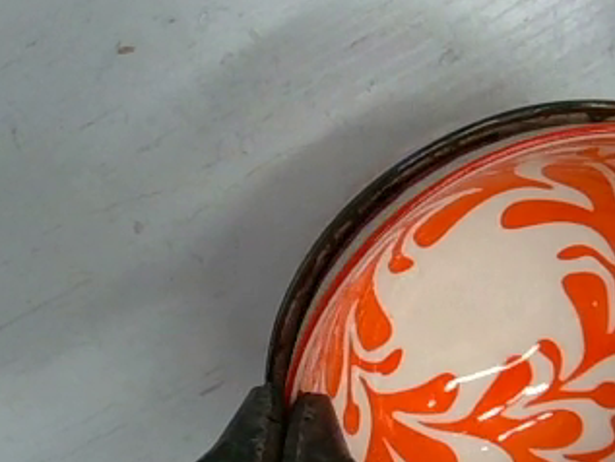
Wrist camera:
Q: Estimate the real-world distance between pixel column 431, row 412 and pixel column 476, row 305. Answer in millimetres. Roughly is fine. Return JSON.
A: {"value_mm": 30}
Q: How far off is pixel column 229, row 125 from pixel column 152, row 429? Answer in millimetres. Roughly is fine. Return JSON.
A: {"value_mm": 92}
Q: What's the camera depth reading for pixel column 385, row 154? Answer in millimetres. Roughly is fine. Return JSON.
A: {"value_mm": 198}
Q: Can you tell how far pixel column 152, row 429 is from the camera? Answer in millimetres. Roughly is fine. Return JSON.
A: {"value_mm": 218}
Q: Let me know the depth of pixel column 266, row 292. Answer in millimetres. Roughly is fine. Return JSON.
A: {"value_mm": 207}
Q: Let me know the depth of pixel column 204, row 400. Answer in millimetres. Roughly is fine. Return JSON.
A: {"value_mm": 217}
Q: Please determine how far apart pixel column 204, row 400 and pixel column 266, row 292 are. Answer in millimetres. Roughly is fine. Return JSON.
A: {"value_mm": 39}
